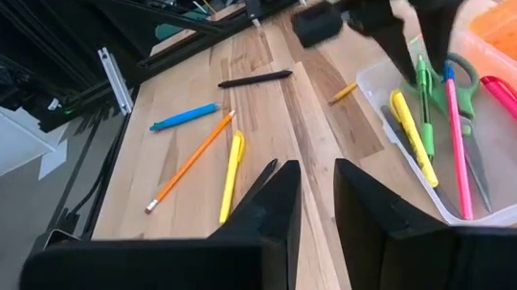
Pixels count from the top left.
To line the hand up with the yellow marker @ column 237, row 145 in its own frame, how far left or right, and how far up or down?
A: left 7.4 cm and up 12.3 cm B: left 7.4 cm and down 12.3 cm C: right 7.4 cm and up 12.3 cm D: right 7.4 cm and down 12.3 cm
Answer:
B
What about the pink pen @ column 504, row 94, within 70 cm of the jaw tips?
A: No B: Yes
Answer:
B
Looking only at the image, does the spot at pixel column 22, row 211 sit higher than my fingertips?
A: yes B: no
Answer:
B
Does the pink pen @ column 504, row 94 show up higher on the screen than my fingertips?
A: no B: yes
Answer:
B
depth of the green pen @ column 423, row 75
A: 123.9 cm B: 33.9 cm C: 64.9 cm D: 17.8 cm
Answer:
B
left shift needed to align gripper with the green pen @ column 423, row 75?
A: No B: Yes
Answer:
A
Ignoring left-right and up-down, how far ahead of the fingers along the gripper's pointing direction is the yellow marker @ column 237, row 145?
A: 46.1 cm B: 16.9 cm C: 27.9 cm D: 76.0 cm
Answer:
C
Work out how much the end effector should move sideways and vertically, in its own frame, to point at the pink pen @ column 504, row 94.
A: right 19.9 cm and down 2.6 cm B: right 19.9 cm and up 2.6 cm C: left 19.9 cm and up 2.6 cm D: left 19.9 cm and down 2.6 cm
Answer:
A
